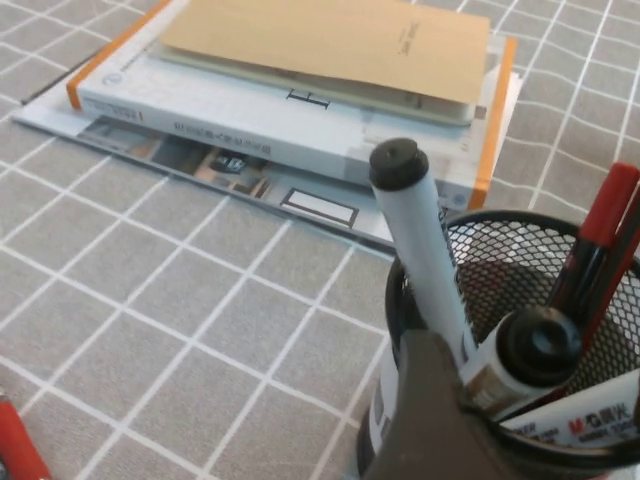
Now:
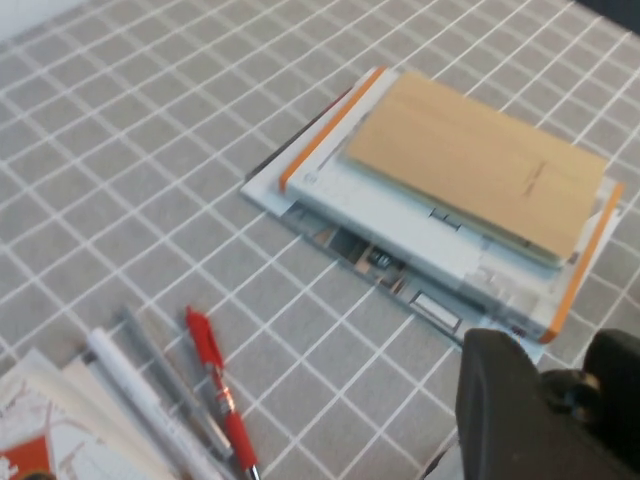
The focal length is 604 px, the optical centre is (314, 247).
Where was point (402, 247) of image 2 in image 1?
[255, 136]
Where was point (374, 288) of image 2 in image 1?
[228, 198]
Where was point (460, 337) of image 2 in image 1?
[361, 231]
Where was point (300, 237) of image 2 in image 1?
[110, 157]
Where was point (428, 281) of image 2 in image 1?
[302, 176]
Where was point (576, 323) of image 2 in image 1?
[508, 189]
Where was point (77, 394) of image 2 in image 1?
out of view
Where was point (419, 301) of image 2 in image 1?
[294, 200]
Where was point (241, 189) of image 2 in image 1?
[15, 115]
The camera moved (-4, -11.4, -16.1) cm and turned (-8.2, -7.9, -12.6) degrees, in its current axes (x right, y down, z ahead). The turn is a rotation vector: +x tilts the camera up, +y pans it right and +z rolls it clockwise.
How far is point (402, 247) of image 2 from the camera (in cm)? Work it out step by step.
Match in image 1: (255, 136)
Lens distortion: small
With the camera's turn undone = (255, 136) rotated by (8.2, 7.9, 12.6) degrees = (374, 43)
Parallax in y = 43 − 247 = -204 px
Pixels from centre = 43 − 247 = -204 px
Depth = (focal length × move down − pixels from centre × move ahead) ÷ parallax = (604 × (-11.4) − (-204) × (-16.1)) ÷ (-204) = (-6885.6 − 3284.4) ÷ (-204) = -10170 ÷ (-204) = 49.9 cm
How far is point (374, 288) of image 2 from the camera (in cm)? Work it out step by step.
Match in image 1: (228, 198)
Lens distortion: small
With the camera's turn undone = (228, 198) rotated by (8.2, 7.9, 12.6) degrees = (333, 102)
Parallax in y = 102 − 288 = -186 px
Pixels from centre = 102 − 247 = -145 px
Depth = (focal length × move down − pixels from centre × move ahead) ÷ parallax = (604 × (-11.4) − (-145) × (-16.1)) ÷ (-186) = (-6885.6 − 2334.5) ÷ (-186) = -9220.1 ÷ (-186) = 49.6 cm
